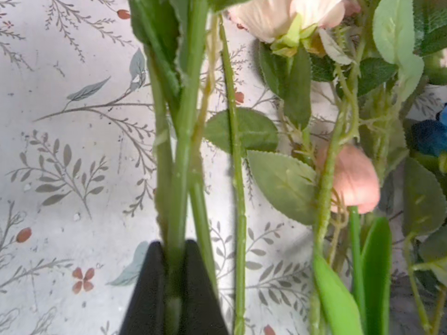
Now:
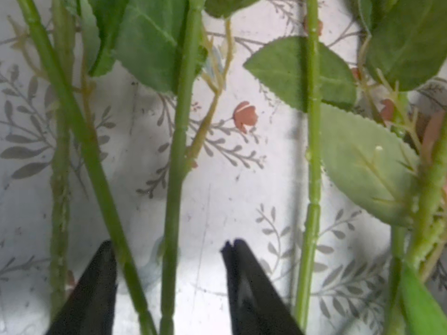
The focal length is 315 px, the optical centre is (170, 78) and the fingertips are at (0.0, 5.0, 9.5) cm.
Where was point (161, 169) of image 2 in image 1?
[139, 196]
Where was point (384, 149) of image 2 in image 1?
[291, 171]
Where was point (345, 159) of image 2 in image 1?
[271, 184]
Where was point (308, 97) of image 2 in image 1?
[232, 145]
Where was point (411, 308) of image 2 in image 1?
[321, 283]
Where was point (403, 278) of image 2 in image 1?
[315, 263]
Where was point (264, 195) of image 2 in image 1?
[211, 213]
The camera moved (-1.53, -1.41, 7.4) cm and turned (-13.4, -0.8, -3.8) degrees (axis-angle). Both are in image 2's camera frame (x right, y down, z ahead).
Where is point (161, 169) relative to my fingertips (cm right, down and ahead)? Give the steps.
Match in image 1: (139, 196)
Lens distortion: small
Without the rotation = (139, 196) rotated by (13.4, 0.8, 3.8) degrees = (140, 115)
Shift in y = 115 - 169 = -54 px
Pixels from centre = 115 - 78 = 37 px
Depth = (focal length * move down - pixels from centre * move ahead) / shift = (315 * (-1.41) - 37 * 7.4) / (-54) = (-444.15 - 273.8) / (-54) = -717.95 / (-54) = 13.3 cm
Right of the camera ~ -0.4 cm
Down from the camera ~ 3.6 cm
Offset = (right, down, depth) - fingertips = (-0.4, 3.6, 13.3) - (0.0, 5.0, 9.5) = (-0.4, -1.4, 3.8) cm
Is that point where the fingertips would close? no
